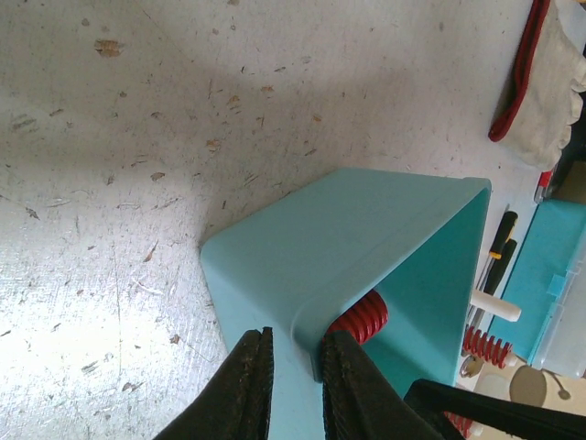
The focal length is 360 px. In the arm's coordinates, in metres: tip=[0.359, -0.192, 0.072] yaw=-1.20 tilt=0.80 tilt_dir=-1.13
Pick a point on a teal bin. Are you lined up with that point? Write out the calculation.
Teal bin: at (399, 234)
Where the gripper would land, going straight down: (297, 347)
Offset right in the picture ≈ 0.051 m
Offset up in the picture ≈ 0.017 m
Picture right, in the arm's axes = (cos(yaw), sin(yaw)) = (cos(-1.20), sin(-1.20)) = (0.362, -0.932)
Picture up, in the arm's axes = (-sin(yaw), cos(yaw)) = (0.932, 0.362)
Move = offset right × picture right + offset up × picture up = 0.051 × (0.362, -0.932) + 0.017 × (0.932, 0.362) = (0.034, -0.041) m
Goal = tip + move = (0.359, -0.192) + (0.034, -0.041) = (0.393, -0.233) m
Length of the move = √(0.034² + (-0.041)²) = 0.053 m
Lined up (within 0.02 m)? 0.053 ≥ 0.02, so no
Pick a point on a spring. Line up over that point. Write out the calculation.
Spring: at (477, 344)
Where the gripper would land, going straight down: (297, 347)
Offset right in the picture ≈ 0.301 m
Offset up in the picture ≈ -0.206 m
Picture right, in the arm's axes = (cos(yaw), sin(yaw)) = (cos(-1.20), sin(-1.20)) = (0.362, -0.932)
Picture up, in the arm's axes = (-sin(yaw), cos(yaw)) = (0.932, 0.362)
Move = offset right × picture right + offset up × picture up = 0.301 × (0.362, -0.932) + (-0.206) × (0.932, 0.362) = (-0.083, -0.355) m
Goal = tip + move = (0.359, -0.192) + (-0.083, -0.355) = (0.276, -0.547) m
Length of the move = √((-0.083)² + (-0.355)²) = 0.365 m
Lined up before the move (within 0.02 m)? 0.365 ≥ 0.02, so no
